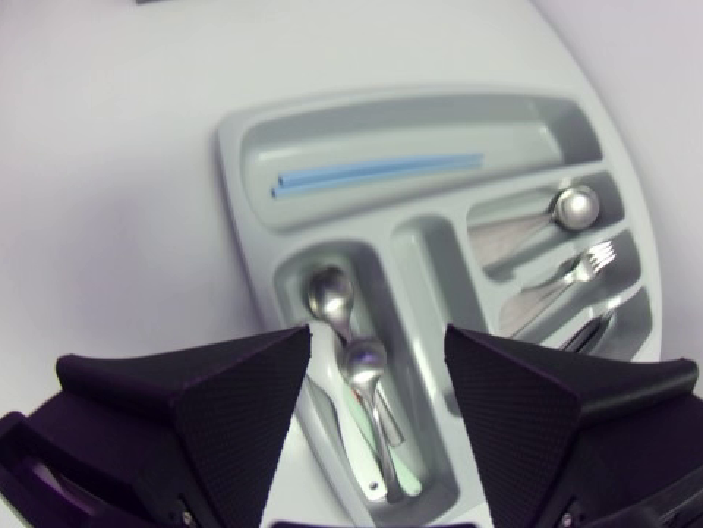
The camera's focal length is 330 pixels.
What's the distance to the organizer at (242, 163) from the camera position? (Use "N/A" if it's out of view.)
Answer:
0.180m
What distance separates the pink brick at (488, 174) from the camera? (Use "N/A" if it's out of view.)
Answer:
N/A
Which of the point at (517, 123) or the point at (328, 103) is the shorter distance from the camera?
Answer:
the point at (328, 103)
